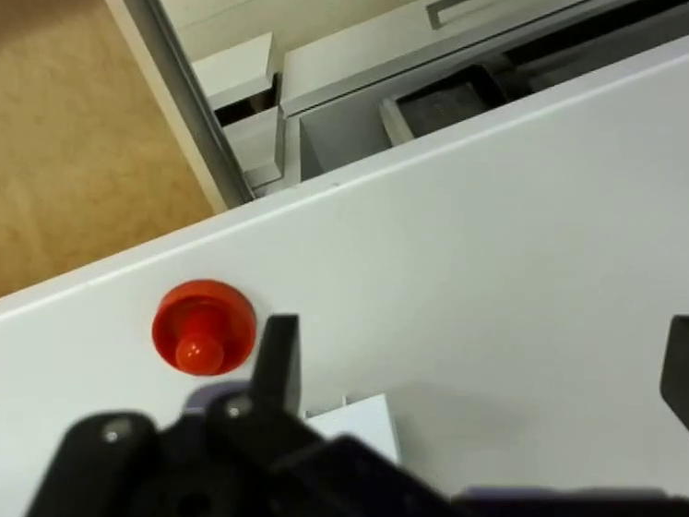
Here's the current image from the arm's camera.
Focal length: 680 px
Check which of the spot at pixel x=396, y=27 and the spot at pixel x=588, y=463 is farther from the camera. the spot at pixel x=396, y=27
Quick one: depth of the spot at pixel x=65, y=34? 55.0 centimetres
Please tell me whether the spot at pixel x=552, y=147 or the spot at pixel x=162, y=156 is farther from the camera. the spot at pixel x=162, y=156
